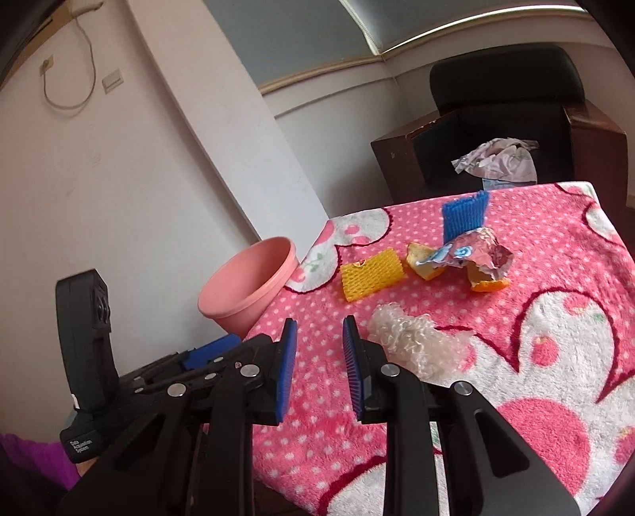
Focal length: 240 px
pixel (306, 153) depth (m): 1.112
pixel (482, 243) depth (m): 0.204
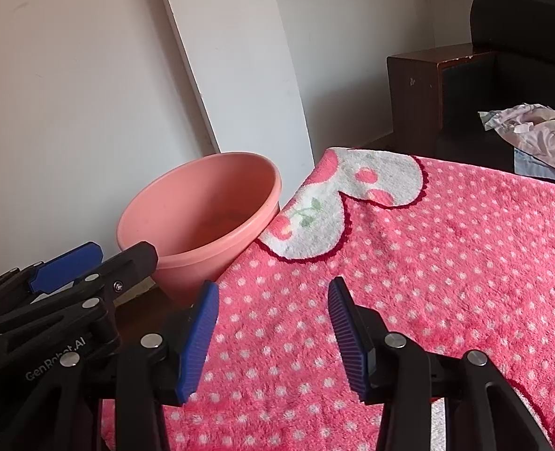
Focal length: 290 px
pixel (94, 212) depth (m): 0.782
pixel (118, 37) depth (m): 0.564
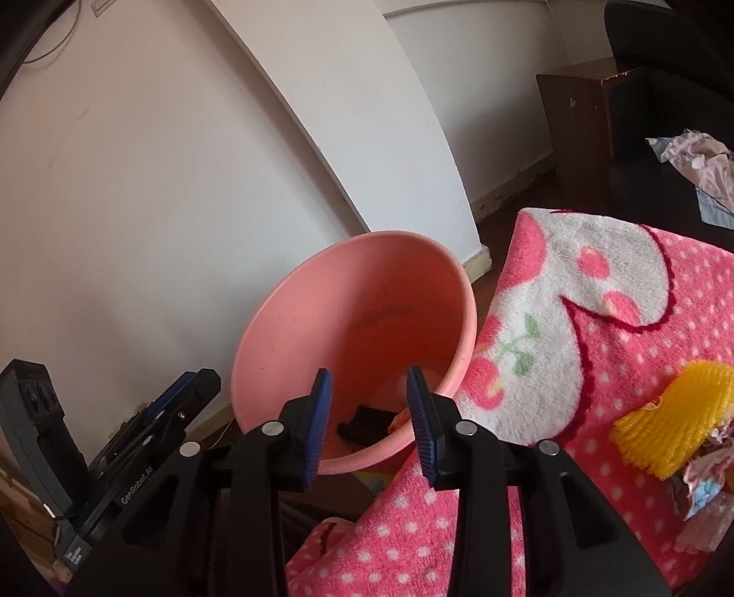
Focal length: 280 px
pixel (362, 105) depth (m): 0.472
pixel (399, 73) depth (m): 0.447
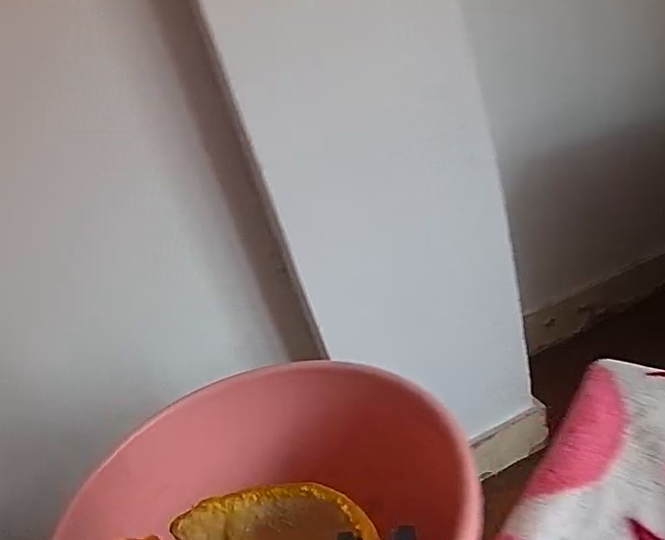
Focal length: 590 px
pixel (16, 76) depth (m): 0.605
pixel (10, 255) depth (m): 0.669
